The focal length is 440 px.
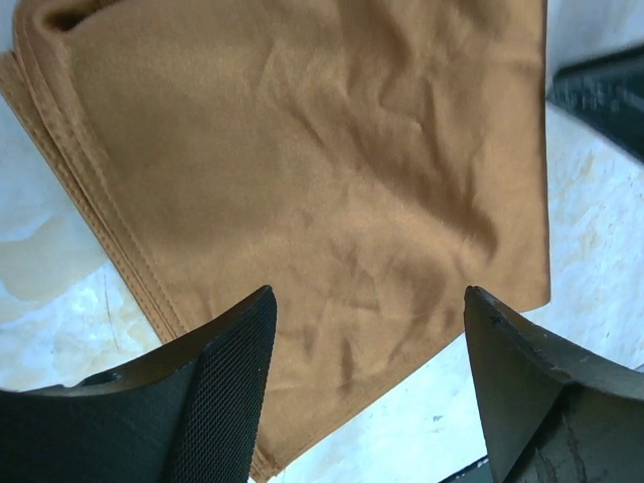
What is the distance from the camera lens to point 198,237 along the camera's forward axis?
0.623 ft

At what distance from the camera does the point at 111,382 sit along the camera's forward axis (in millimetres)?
74

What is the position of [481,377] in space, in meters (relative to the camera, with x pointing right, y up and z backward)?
(0.046, -0.039, -0.120)

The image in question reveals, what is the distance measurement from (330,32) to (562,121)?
19.2 cm

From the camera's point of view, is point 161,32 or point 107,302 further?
point 107,302

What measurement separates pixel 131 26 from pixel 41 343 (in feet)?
0.395

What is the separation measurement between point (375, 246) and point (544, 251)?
6.75 inches

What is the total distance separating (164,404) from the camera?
0.072 m

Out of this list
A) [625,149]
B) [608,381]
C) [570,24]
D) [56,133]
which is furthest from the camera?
[570,24]

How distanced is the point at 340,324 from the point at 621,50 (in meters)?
0.225

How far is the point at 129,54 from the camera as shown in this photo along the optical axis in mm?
156

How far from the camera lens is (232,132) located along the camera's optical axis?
0.182 metres

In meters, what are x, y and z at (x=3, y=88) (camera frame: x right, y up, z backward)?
(-0.097, 0.047, -0.144)

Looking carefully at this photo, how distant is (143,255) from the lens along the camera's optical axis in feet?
0.597

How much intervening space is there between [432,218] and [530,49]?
0.118 m

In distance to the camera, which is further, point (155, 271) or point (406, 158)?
point (406, 158)

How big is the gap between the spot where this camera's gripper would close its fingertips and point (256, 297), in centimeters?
3.9

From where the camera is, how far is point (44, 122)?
0.152m

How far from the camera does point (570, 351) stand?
0.280 feet

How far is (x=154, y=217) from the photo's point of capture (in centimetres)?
17.9

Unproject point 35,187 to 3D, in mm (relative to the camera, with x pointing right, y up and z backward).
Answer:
(-96, 18, -157)

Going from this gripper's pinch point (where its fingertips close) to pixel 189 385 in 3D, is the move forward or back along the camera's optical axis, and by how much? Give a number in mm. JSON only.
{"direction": "back", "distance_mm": 67}

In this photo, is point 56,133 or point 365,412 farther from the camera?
point 365,412

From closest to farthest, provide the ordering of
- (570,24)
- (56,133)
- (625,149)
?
(56,133) < (625,149) < (570,24)

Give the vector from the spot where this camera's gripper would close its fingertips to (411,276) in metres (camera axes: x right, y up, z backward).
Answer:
(0.038, -0.002, -0.113)

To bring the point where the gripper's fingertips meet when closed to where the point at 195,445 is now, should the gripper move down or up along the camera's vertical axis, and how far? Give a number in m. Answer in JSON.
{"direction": "down", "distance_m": 0.019}

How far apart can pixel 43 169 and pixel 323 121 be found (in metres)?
0.108
